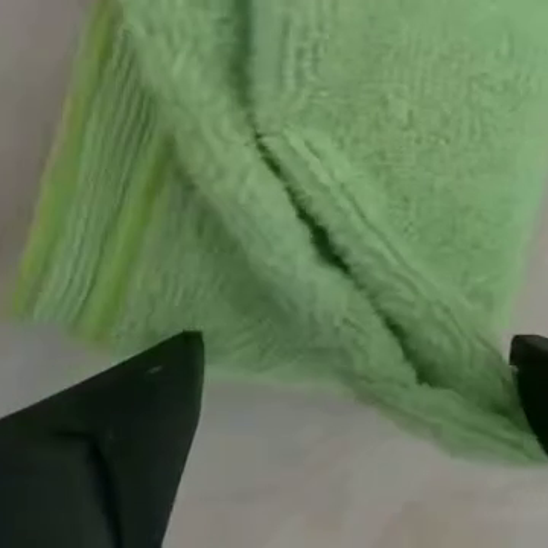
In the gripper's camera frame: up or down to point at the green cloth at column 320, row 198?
up

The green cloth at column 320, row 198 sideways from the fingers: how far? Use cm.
left: 0.7 centimeters

